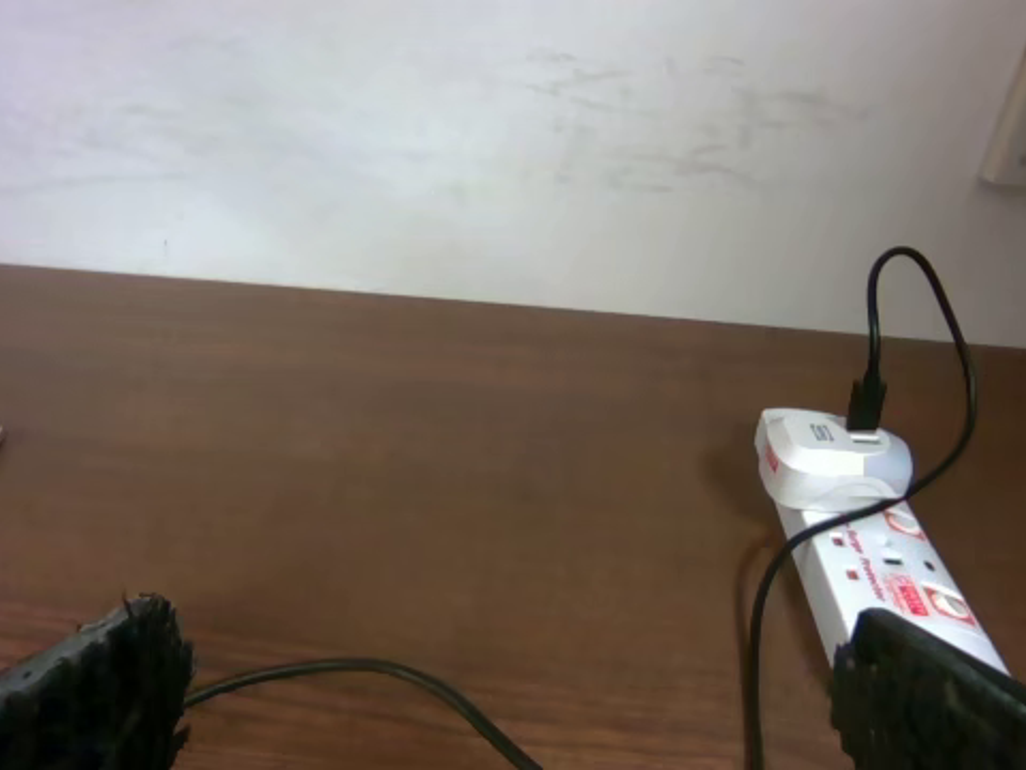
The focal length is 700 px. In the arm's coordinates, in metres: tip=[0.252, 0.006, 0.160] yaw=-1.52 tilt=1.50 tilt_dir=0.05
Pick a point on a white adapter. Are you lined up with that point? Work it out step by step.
White adapter: pixel (871, 565)
Spot straight below the gripper: below the image
Gap right in the image ≈ 0.168 m
Gap up in the image ≈ 0.175 m
Image right, in the arm's axes = (cos(yaw), sin(yaw)) = (cos(-1.52), sin(-1.52)) = (0.051, -0.999)
Image up, in the arm's axes = (-sin(yaw), cos(yaw)) = (0.999, 0.051)
Move = gap right × image right + gap up × image up = 0.168 × (0.051, -0.999) + 0.175 × (0.999, 0.051) = (0.183, -0.159) m
New position = tip + move = (0.252, 0.006) + (0.183, -0.159) = (0.435, -0.153) m
Length of the move = √(0.183² + (-0.159)²) = 0.242 m
Lined up (within 0.02 m)? 0.242 ≥ 0.02, so no
